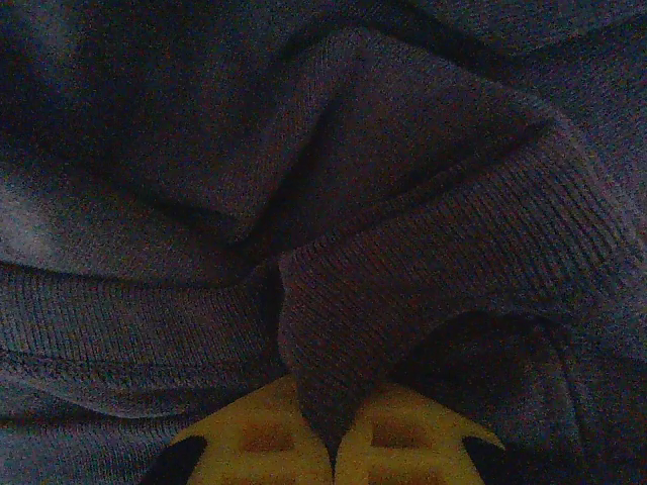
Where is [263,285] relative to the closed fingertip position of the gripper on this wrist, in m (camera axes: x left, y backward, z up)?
(0.017, -0.007, 0.025)

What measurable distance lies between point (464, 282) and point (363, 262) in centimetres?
2.1

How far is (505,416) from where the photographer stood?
3.29 inches

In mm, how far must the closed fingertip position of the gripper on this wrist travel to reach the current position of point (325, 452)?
33

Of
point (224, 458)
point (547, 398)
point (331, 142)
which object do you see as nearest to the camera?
point (224, 458)

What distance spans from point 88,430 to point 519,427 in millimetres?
111

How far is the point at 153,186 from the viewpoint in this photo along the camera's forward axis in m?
0.11

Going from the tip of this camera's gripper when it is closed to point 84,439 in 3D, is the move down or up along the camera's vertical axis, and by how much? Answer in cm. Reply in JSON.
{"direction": "down", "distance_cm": 2.0}

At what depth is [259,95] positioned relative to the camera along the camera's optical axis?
0.11m

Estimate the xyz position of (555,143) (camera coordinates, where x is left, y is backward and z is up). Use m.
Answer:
(-0.044, -0.075, 0.020)

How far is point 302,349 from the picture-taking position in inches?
3.22

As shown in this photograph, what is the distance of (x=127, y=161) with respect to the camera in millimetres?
113

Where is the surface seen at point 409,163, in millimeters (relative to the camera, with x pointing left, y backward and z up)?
(-20, -91, 19)

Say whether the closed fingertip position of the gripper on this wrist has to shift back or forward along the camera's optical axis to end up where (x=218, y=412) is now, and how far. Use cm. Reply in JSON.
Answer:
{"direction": "back", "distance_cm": 2.2}

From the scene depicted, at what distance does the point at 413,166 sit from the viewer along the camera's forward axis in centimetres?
9.1

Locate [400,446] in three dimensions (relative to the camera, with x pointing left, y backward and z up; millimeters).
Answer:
(-14, -70, -35)

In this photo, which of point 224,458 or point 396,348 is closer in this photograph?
point 224,458

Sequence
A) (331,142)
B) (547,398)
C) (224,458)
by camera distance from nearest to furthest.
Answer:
(224,458) → (547,398) → (331,142)

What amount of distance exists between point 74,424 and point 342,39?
0.418 feet

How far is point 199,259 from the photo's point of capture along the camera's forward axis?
0.10 meters

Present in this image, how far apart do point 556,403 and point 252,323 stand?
0.07 m

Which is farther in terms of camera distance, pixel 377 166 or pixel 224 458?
pixel 377 166

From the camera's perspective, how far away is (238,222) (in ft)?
0.35

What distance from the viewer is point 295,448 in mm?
62

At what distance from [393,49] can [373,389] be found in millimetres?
80

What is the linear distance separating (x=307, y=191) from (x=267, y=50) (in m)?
0.04

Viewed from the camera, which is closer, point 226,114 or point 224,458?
point 224,458
